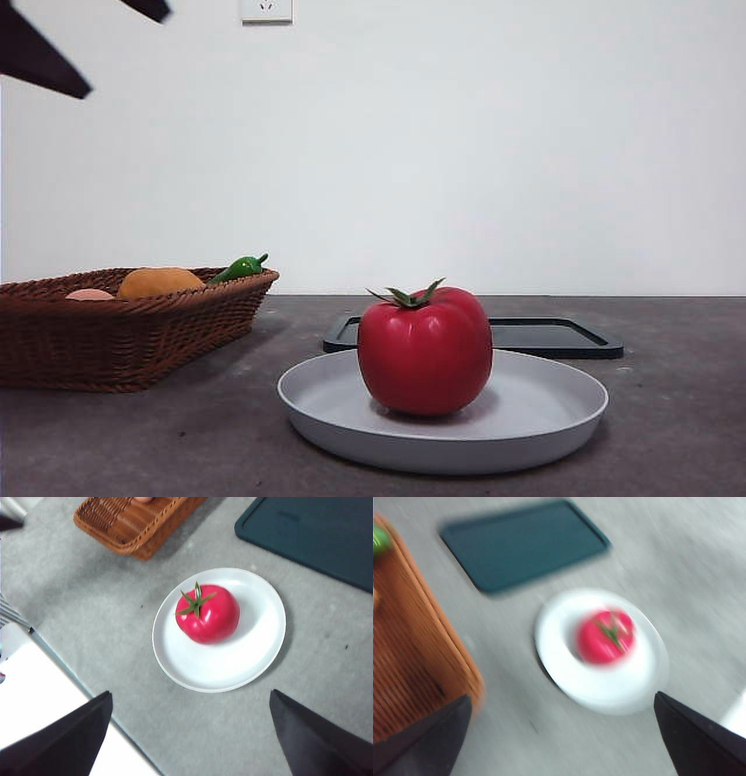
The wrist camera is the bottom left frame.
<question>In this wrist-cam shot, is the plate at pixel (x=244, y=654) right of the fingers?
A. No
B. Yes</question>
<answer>B.</answer>
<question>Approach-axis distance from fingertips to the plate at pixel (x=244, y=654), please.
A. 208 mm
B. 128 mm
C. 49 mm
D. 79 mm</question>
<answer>A.</answer>
